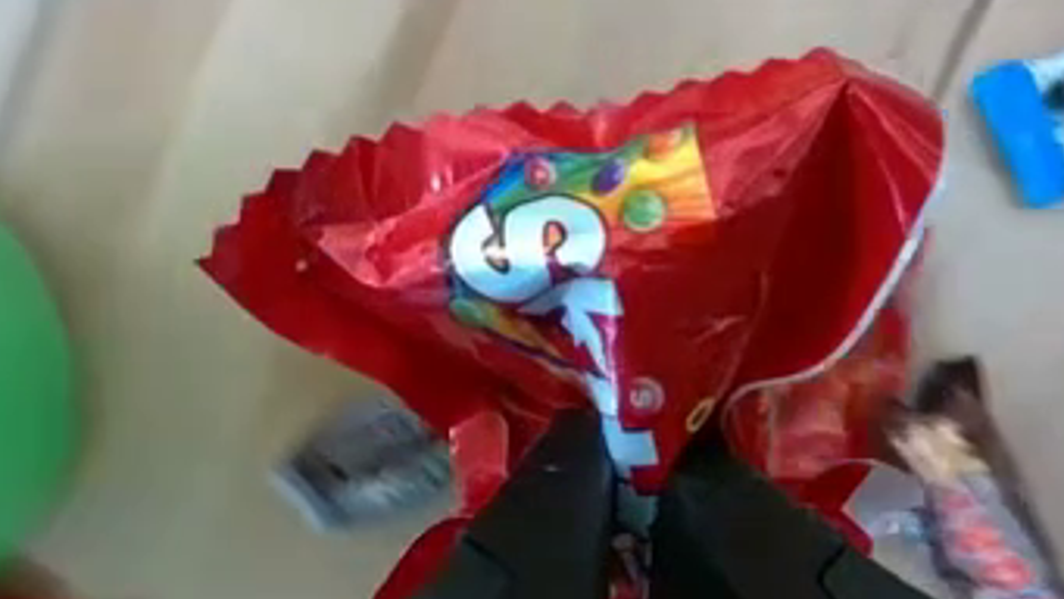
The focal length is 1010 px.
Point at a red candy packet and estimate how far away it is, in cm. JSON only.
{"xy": [631, 257], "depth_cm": 8.5}
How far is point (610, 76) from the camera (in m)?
0.254
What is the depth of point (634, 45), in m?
0.253
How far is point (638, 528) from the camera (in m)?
0.091
